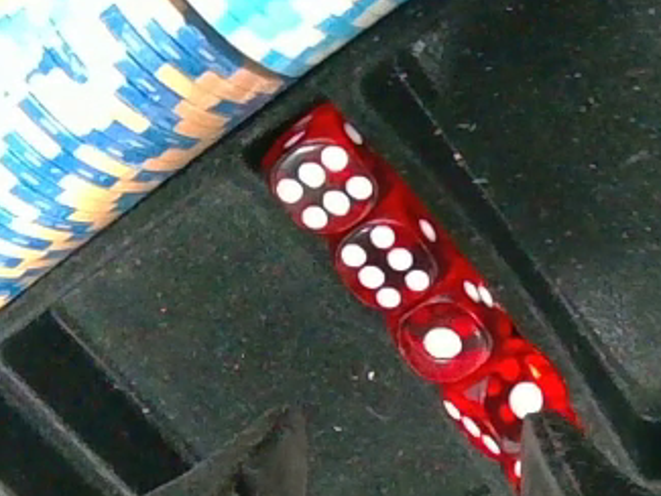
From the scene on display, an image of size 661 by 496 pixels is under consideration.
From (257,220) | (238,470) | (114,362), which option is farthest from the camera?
(114,362)

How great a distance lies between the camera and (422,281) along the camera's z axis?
15.6 cm

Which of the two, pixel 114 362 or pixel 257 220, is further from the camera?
pixel 114 362

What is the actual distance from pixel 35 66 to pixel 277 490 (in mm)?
70

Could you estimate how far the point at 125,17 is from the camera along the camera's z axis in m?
0.13

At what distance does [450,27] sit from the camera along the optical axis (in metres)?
0.16

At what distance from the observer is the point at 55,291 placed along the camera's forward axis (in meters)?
0.18

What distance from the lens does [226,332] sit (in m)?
0.20

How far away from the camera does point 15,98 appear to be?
5.43 inches

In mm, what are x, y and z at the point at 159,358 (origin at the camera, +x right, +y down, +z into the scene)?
(-37, 25, 203)

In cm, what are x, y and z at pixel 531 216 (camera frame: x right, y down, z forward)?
(3.8, -0.6, 16.5)

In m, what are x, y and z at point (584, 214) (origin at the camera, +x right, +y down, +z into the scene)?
(0.048, -0.006, 0.163)

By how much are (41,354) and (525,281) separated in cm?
10.5

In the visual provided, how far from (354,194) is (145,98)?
0.121 feet

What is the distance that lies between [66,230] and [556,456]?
0.299 feet

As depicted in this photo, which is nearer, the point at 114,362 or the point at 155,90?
the point at 155,90

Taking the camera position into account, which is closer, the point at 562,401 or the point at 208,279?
the point at 562,401

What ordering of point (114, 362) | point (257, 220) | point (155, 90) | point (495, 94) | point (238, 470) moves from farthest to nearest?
point (114, 362), point (257, 220), point (495, 94), point (155, 90), point (238, 470)

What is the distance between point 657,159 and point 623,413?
51 mm

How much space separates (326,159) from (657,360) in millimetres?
79

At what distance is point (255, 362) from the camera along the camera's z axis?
0.644ft

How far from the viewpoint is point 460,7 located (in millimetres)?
141

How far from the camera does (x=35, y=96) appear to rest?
0.449 ft
